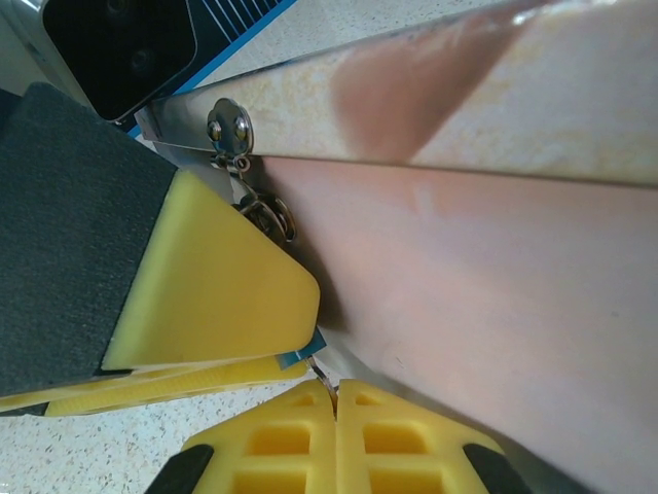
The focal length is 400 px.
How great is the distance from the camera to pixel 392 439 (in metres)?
0.07

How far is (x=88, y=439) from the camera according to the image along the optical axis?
270 mm

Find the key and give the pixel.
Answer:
(322, 376)

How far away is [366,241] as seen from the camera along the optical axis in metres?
0.07

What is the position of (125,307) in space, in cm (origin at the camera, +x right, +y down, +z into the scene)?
(-3.1, 0.8, 6.0)

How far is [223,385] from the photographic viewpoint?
0.09 meters

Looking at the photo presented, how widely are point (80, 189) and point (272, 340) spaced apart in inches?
1.63

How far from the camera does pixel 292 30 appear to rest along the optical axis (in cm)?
57.0

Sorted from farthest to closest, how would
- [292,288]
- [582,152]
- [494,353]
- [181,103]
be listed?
[181,103], [292,288], [494,353], [582,152]

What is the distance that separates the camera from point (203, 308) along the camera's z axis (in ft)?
0.22

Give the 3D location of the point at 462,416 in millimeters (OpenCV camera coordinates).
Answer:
(25, 31, 75)

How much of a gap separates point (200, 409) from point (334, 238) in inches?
8.12

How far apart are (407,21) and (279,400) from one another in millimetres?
452

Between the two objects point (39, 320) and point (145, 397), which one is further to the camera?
point (145, 397)

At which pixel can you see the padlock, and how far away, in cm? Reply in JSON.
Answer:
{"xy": [301, 357], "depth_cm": 8.8}

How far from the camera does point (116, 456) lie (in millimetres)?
250

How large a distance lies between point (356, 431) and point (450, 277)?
30mm

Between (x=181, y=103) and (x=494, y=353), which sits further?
(x=181, y=103)

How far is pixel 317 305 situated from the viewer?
0.284 feet
